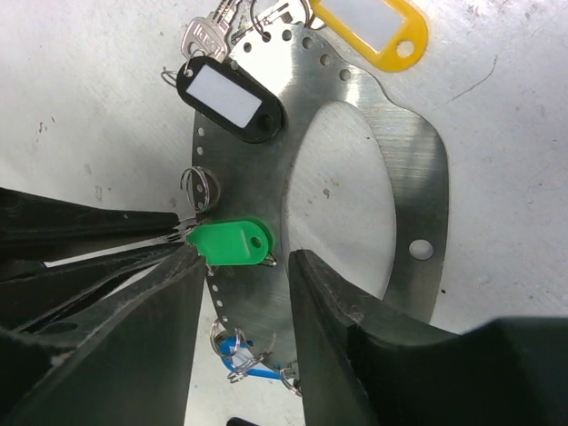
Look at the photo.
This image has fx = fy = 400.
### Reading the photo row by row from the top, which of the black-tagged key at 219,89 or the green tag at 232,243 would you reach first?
the black-tagged key

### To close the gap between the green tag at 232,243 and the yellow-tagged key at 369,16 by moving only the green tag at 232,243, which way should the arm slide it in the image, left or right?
right

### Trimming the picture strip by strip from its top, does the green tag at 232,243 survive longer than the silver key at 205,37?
yes

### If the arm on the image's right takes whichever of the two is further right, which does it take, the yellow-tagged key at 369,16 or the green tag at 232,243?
the yellow-tagged key

